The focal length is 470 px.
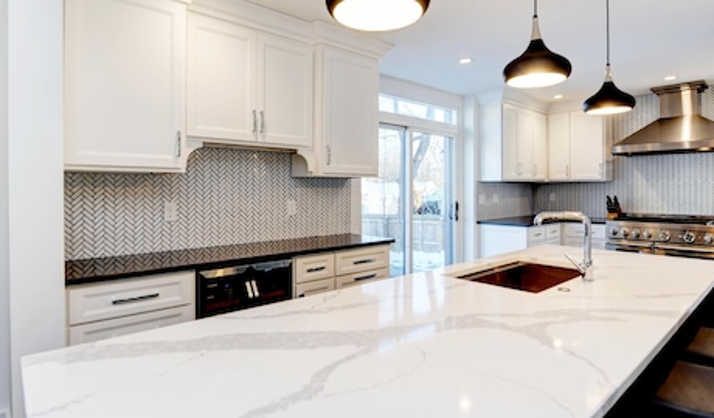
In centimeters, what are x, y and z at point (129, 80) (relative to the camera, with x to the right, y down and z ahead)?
(-116, -66, 240)

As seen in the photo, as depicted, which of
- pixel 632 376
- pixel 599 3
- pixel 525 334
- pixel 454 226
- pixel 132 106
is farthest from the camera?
pixel 454 226

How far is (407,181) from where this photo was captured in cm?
475

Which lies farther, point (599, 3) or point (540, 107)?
point (540, 107)

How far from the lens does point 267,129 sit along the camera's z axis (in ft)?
10.00

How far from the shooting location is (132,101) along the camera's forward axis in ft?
7.90

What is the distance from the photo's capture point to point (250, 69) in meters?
2.97

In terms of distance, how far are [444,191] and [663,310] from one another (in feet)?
12.5

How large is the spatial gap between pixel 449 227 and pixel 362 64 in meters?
2.41

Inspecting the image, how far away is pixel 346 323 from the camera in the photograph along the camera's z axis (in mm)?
1408

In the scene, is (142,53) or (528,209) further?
(528,209)

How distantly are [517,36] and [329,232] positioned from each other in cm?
206

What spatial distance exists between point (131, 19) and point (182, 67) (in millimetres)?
328

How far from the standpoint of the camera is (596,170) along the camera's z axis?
5667 mm

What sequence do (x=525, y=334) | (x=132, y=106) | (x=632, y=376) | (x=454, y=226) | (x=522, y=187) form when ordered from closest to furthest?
1. (x=632, y=376)
2. (x=525, y=334)
3. (x=132, y=106)
4. (x=454, y=226)
5. (x=522, y=187)

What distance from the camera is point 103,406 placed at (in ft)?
2.80

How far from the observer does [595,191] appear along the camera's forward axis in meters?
6.03

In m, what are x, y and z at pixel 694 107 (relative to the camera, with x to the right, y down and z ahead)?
(3.52, -1.04, 5.04)

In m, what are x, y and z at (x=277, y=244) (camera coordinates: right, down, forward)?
(-0.57, 0.26, 3.28)

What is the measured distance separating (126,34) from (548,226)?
4888 mm

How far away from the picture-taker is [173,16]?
8.44 ft

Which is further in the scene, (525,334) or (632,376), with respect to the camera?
(525,334)

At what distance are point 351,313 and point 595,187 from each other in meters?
5.45
